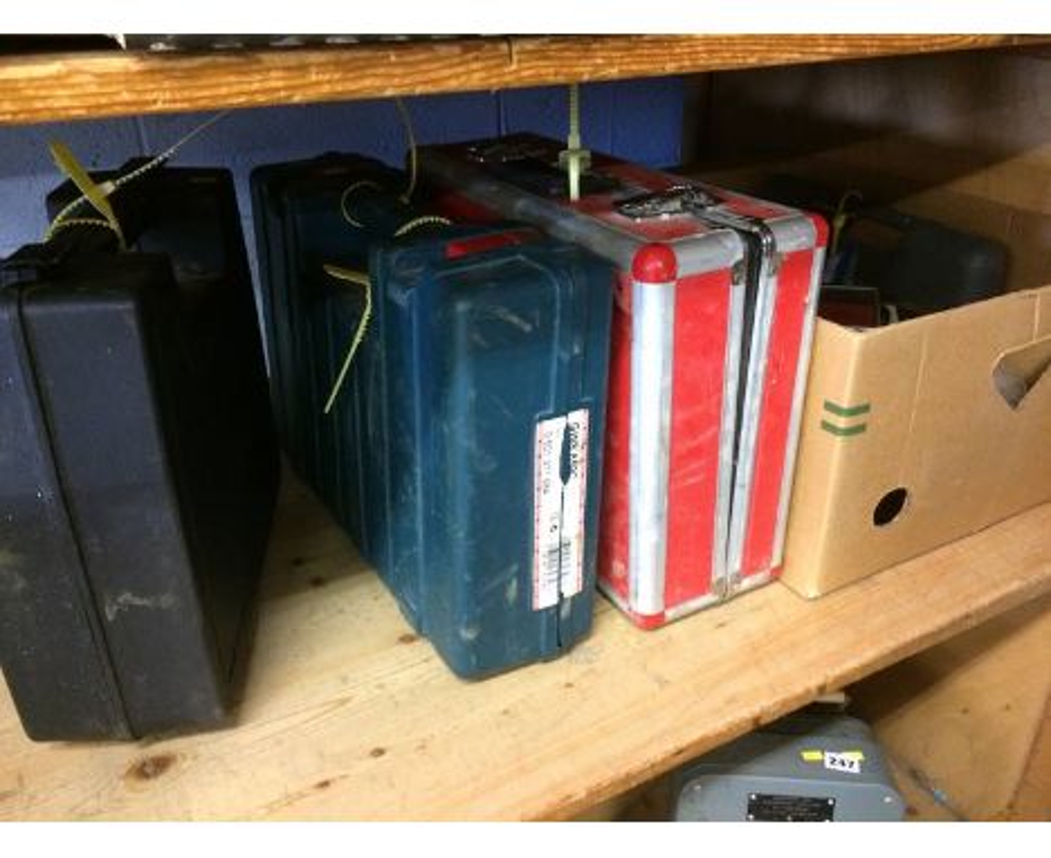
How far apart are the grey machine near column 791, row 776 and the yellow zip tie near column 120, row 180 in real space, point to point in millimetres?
829 mm
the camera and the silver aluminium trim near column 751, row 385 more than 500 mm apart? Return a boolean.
True
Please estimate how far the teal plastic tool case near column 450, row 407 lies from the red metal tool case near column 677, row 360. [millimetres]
177 mm
